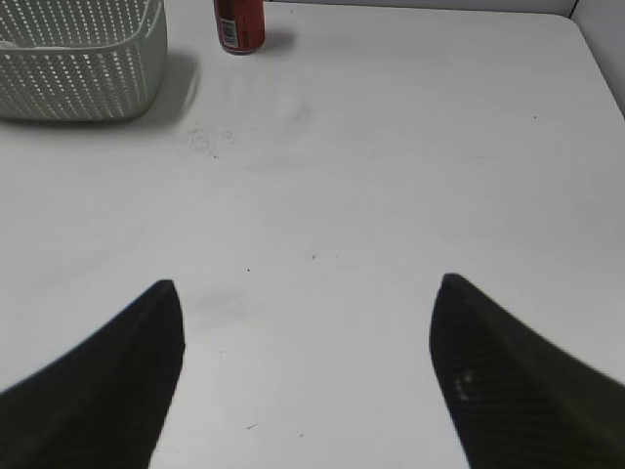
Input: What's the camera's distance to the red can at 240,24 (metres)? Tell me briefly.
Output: Looking through the camera, the red can at 240,24 is about 0.531 metres away.
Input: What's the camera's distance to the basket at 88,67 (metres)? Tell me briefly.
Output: Looking through the camera, the basket at 88,67 is about 0.411 metres away.
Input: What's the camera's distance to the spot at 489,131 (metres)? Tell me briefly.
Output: Looking through the camera, the spot at 489,131 is about 0.486 metres away.
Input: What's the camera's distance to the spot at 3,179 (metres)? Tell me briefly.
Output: Looking through the camera, the spot at 3,179 is about 0.429 metres away.
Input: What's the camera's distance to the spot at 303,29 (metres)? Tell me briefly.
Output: Looking through the camera, the spot at 303,29 is about 0.608 metres away.
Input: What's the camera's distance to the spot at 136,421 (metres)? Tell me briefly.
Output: Looking through the camera, the spot at 136,421 is about 0.092 metres away.
